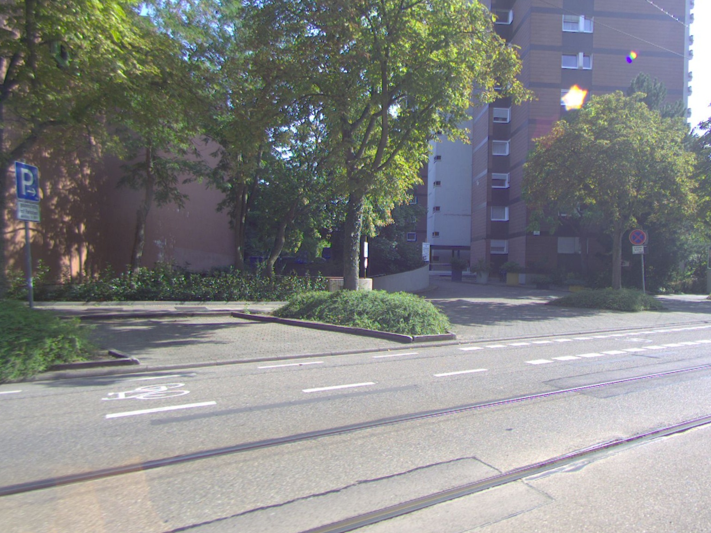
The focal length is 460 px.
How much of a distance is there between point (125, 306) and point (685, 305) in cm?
2033

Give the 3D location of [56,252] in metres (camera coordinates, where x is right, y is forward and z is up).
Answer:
(-10.82, 17.50, 0.47)

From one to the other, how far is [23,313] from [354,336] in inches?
216

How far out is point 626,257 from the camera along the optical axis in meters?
28.4

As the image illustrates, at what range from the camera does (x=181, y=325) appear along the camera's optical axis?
1061 cm

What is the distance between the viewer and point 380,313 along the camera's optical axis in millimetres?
10771

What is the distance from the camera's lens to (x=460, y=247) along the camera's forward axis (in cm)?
5108

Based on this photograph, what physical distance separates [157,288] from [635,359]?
13671 millimetres

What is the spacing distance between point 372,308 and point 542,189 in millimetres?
12938

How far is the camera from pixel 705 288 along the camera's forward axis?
2431 centimetres

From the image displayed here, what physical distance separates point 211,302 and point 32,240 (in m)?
6.68

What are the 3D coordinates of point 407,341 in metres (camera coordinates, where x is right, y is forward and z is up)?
(1.07, 9.24, -1.47)

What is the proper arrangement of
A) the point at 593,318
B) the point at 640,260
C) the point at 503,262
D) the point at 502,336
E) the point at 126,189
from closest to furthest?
the point at 502,336 < the point at 593,318 < the point at 126,189 < the point at 640,260 < the point at 503,262

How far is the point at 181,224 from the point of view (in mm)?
29418

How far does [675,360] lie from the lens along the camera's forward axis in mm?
7158

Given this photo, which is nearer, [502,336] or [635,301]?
[502,336]

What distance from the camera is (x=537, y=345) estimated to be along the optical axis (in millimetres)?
8645

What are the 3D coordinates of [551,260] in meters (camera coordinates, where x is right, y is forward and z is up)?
(14.26, 32.35, 0.42)

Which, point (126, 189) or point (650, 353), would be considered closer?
point (650, 353)

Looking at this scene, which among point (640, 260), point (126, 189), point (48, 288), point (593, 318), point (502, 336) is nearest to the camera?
point (502, 336)

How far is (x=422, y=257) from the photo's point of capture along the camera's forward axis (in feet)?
102

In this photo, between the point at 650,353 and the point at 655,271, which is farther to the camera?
the point at 655,271

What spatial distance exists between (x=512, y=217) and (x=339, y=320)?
2925cm
